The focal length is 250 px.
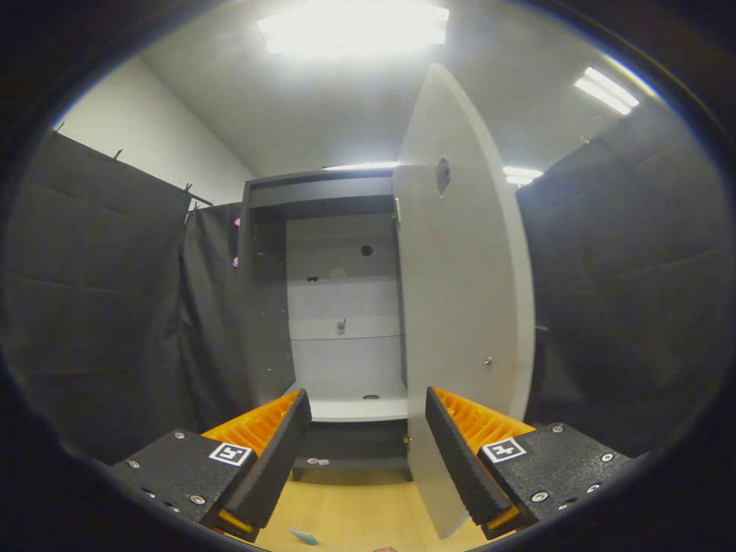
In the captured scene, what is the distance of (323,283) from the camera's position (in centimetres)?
78.9

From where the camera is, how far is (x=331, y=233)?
2.702 ft

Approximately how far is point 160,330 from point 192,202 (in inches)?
37.12

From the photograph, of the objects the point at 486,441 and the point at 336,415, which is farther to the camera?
the point at 336,415

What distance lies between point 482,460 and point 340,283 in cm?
74.3

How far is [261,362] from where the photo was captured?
1.646 feet

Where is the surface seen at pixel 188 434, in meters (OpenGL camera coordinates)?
(-0.075, -0.074, -0.062)

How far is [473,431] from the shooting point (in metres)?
0.087

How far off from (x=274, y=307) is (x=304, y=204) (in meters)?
0.319

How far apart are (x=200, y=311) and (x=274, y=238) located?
2.212 feet

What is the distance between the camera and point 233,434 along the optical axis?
0.079 m

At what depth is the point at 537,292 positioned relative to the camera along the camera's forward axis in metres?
1.021

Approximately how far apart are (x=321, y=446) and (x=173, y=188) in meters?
1.538

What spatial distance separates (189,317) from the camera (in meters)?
0.977

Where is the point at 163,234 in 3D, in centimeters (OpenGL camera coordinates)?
(-102.6, 25.1, -93.8)

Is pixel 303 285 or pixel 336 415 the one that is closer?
pixel 336 415

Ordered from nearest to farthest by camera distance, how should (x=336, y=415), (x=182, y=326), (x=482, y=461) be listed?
1. (x=482, y=461)
2. (x=336, y=415)
3. (x=182, y=326)

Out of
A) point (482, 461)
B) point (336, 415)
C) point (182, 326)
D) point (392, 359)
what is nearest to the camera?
point (482, 461)

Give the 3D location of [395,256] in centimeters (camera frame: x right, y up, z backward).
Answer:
(8.8, 7.3, -81.0)

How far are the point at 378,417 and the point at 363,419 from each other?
35mm

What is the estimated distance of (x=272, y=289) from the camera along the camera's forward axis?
64.4 centimetres

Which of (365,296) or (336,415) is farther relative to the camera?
(365,296)

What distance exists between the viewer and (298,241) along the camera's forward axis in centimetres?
81.5
